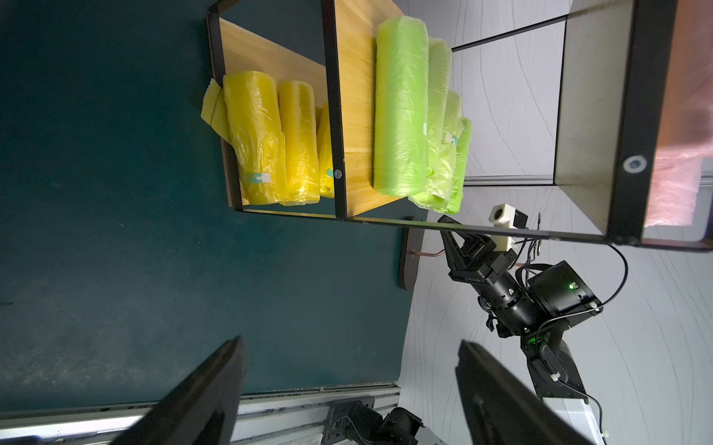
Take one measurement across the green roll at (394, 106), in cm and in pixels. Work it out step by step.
Physical size: about 4.5 cm
Edges: (375, 106), (427, 106)
Apparent size = 427 - 375 = 52 px
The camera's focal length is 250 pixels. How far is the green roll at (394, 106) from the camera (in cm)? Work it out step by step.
Depth = focal length * physical size / apparent size = 250 * 4.5 / 52 = 21.6 cm
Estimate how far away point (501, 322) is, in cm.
39.9
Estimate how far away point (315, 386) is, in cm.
45.6
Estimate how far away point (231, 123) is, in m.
0.257
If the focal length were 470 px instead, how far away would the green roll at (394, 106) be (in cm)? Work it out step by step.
Depth = focal length * physical size / apparent size = 470 * 4.5 / 52 = 40.7 cm
